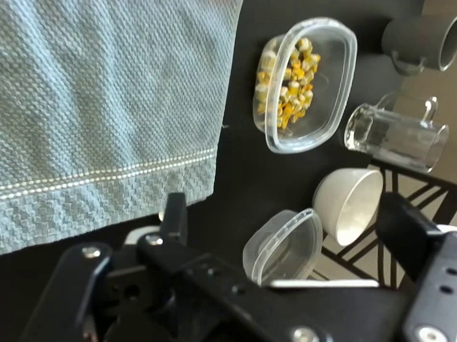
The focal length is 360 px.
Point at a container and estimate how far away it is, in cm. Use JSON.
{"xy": [330, 36], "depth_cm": 47.0}
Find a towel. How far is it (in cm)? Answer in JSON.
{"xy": [66, 90], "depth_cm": 29.9}
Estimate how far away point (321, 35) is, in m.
0.47
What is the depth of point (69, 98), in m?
0.30
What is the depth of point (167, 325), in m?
0.11
